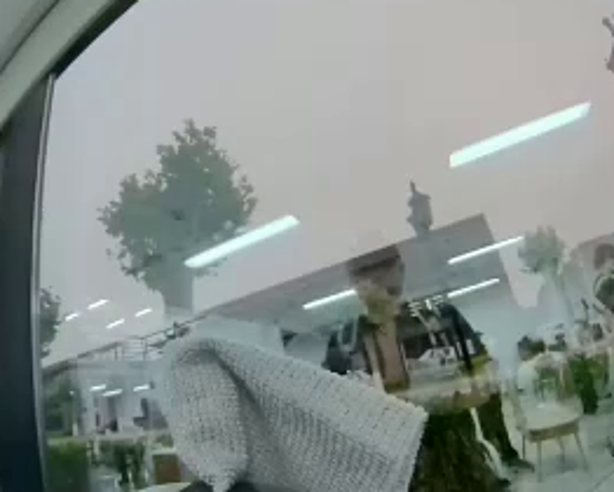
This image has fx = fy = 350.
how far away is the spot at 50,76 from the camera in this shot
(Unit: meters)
1.120 meters
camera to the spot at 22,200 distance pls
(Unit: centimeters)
85.7 centimeters
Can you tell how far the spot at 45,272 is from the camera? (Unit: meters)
0.850 meters
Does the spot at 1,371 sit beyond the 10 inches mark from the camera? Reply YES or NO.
YES
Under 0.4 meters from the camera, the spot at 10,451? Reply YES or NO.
NO
